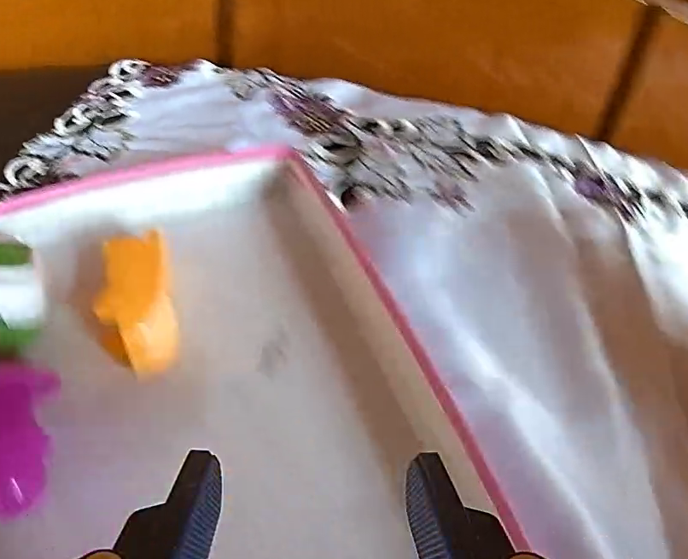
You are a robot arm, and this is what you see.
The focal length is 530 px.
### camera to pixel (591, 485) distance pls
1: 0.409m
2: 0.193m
2: 0.193m

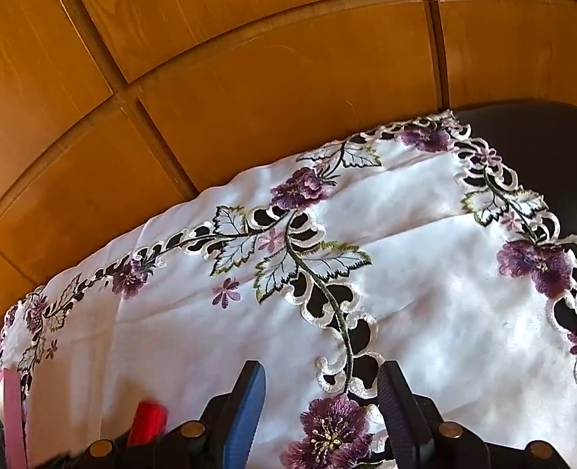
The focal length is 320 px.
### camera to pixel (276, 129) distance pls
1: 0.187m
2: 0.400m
2: 0.400m

